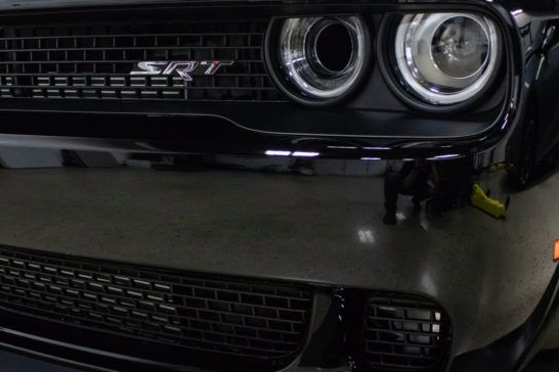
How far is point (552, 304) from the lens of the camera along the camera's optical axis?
3.07 feet

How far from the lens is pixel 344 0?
0.84 metres

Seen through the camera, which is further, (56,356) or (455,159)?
(56,356)

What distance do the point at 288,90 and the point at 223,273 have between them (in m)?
0.24

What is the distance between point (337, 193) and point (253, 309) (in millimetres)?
256

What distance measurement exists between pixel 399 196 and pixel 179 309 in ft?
1.35

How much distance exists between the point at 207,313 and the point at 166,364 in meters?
0.09

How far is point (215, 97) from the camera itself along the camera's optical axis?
95 centimetres

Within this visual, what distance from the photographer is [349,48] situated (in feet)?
2.99

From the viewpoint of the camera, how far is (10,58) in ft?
3.59

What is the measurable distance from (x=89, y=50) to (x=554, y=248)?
0.67m

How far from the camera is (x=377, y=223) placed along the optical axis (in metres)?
0.82

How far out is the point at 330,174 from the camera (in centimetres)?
82

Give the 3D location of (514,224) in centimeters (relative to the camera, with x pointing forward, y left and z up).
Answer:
(83, -26, -4)

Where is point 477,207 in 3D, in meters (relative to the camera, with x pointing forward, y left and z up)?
(0.80, -0.21, -0.02)

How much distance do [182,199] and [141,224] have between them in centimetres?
8

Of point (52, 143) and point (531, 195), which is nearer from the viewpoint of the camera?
point (531, 195)

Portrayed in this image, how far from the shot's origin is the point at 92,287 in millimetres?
1127

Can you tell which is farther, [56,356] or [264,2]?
[56,356]

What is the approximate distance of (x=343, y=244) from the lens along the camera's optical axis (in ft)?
2.77

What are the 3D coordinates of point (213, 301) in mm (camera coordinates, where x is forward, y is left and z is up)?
(1024, 92, -162)
